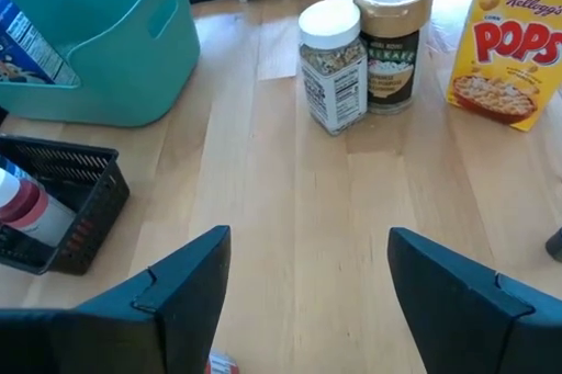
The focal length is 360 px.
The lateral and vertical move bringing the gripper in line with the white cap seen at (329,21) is 2.9 cm right and 7.6 cm up.
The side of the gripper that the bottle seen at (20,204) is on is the left.
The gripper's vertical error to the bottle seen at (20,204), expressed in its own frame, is 5.0 cm down.
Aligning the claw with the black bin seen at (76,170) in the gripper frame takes 20.5 cm left and 5.3 cm down.
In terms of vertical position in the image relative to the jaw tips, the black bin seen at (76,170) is further up.
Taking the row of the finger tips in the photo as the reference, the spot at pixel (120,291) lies below it.
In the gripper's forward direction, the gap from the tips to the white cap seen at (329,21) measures 18.6 cm.
